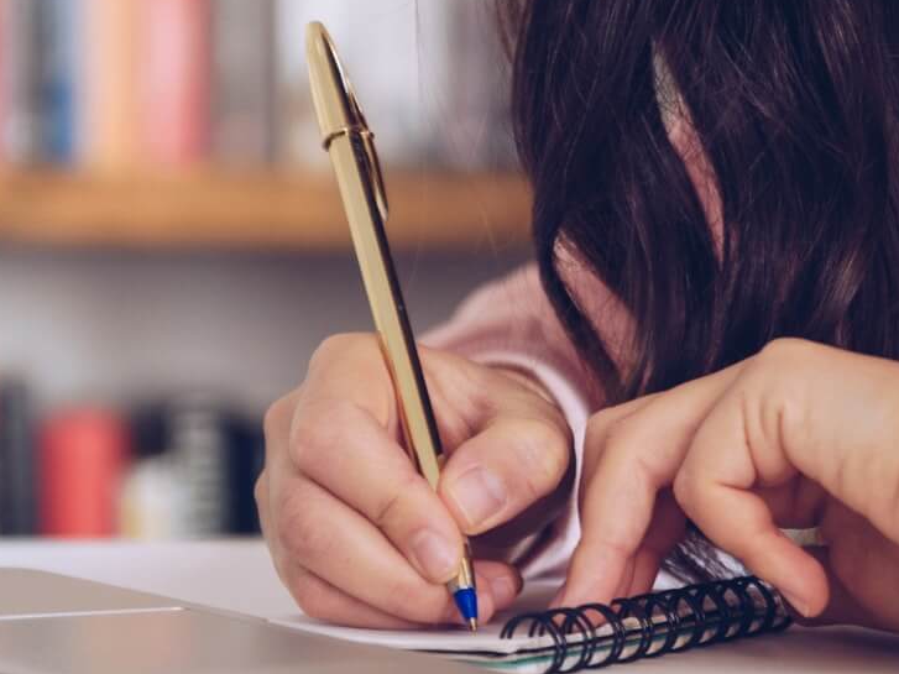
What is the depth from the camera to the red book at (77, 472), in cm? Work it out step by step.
Edges: (83, 405), (83, 539)
Physical span across the line of sight ≈ 9.8 cm
Apparent span = 539 − 405 = 134 px
Focal length ≈ 2480 px
Distance from the camera = focal length × physical span / apparent span = 2480 × 9.8 / 134 = 181.4 cm
